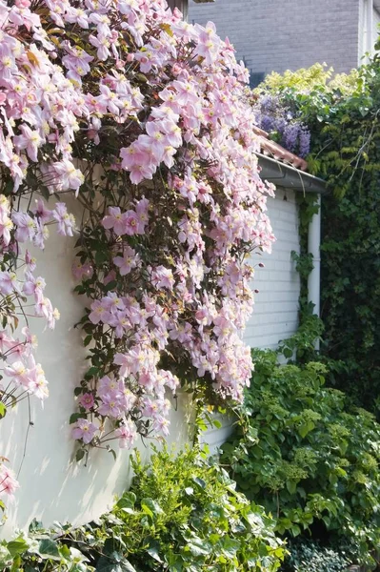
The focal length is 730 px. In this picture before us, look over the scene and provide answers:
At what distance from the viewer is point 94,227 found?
3.12 m

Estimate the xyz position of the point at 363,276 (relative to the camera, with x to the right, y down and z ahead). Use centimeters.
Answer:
(173, -9, 725)

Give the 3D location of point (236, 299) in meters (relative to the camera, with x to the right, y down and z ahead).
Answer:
(0.27, 0.08, 4.18)

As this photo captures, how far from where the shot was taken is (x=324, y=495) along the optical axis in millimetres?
4852

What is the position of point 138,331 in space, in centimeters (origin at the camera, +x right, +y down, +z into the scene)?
(-22, 20, 316)

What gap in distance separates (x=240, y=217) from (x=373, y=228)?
11.9 feet

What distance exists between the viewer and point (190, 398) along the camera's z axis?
431 cm

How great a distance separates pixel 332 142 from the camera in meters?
7.33

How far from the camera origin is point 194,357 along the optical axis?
3727mm

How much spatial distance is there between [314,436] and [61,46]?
3.39 metres

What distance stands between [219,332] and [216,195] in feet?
2.36

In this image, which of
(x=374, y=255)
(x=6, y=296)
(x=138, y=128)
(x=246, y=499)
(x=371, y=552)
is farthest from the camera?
(x=374, y=255)

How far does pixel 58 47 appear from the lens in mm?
2812

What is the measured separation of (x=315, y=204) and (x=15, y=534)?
5.21 m

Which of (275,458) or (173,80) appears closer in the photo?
(173,80)

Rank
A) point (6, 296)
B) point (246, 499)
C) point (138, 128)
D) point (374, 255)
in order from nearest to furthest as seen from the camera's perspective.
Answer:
point (6, 296) → point (138, 128) → point (246, 499) → point (374, 255)

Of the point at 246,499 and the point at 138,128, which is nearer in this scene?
the point at 138,128

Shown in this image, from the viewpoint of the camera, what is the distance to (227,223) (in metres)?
3.85

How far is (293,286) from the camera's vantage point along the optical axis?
282 inches

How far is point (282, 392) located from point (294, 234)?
7.44 feet

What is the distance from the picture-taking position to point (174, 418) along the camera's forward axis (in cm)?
415

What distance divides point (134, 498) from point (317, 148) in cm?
498
